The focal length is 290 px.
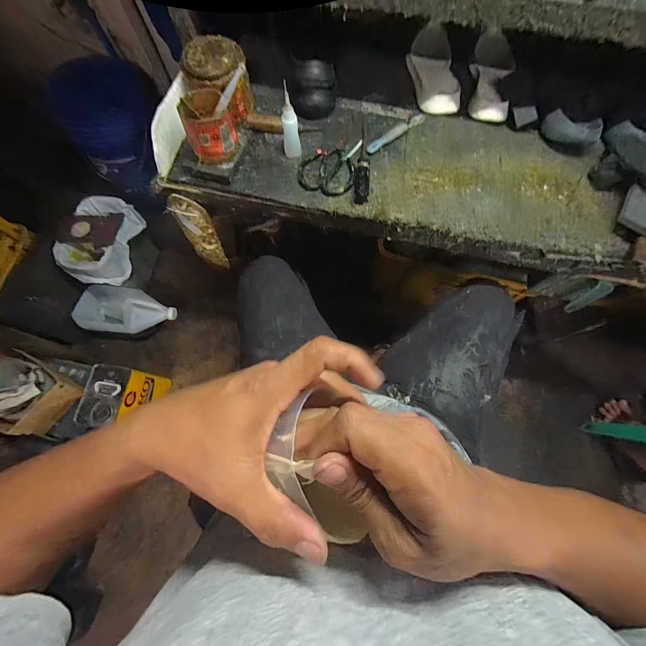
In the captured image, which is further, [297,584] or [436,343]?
[436,343]

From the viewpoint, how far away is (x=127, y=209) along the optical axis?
91.5 cm

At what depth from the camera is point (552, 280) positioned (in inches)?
23.47

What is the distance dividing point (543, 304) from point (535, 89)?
24.47 inches

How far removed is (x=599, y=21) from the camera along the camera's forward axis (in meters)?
0.41

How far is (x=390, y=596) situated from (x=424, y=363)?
0.37 meters

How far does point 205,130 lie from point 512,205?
52.9cm

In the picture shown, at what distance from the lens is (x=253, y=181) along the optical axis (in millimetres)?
529

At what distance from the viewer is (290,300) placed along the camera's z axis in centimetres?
57.1

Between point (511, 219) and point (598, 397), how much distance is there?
3.236ft

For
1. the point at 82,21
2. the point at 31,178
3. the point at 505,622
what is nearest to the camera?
the point at 505,622

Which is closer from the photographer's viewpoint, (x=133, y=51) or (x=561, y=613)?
(x=561, y=613)

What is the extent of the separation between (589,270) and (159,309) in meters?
1.10

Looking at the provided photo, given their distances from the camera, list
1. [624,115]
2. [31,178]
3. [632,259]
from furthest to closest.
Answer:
[31,178] > [624,115] > [632,259]

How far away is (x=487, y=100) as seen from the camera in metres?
0.58

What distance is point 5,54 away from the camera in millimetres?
970

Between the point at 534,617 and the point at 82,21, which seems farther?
the point at 82,21

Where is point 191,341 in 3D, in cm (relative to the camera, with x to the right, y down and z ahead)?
(-46.9, 6.8, 104.9)

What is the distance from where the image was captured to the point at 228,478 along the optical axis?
0.17m

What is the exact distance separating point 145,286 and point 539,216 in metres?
1.21

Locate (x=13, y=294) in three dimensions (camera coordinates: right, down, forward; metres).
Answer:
(-0.918, -0.086, 0.871)

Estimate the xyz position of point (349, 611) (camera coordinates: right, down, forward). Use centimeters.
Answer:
(1.5, 15.9, 16.2)

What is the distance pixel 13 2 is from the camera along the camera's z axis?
2.930 ft
